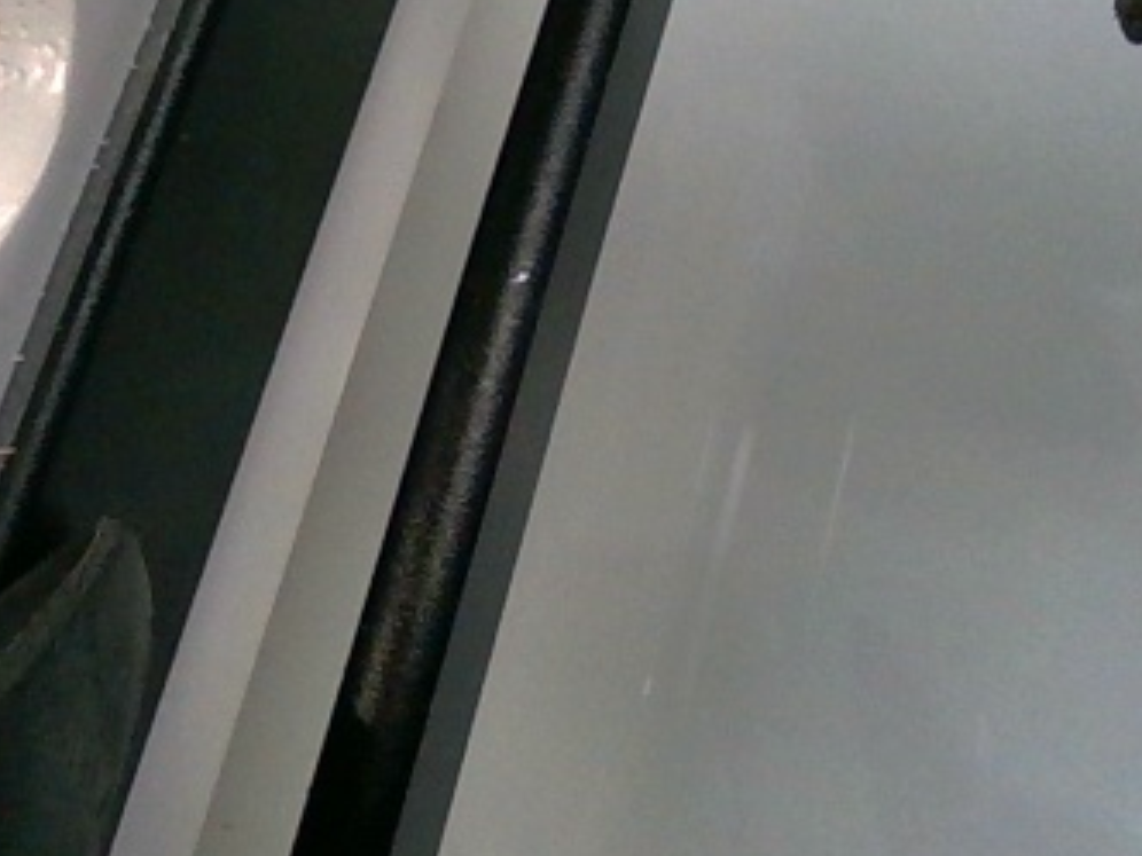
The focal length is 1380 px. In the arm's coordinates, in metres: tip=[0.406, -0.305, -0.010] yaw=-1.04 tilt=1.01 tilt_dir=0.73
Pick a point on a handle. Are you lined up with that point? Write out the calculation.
Handle: pixel (521, 235)
Spot straight below the gripper: (851, 800)
Error right in the image ≈ -0.008 m
Error up in the image ≈ 0.022 m
Image right, in the arm's axes = (cos(yaw), sin(yaw)) = (cos(-1.04), sin(-1.04)) = (0.506, -0.862)
Image up, in the arm's axes = (-sin(yaw), cos(yaw)) = (0.862, 0.506)
Move = error right × image right + error up × image up = -0.008 × (0.506, -0.862) + 0.022 × (0.862, 0.506) = (0.015, 0.018) m
Goal = tip + move = (0.406, -0.305) + (0.015, 0.018) = (0.421, -0.287) m
Distance to move = √(0.015² + 0.018²) = 0.023 m
Lined up (within 0.02 m)? 0.023 ≥ 0.02, so no
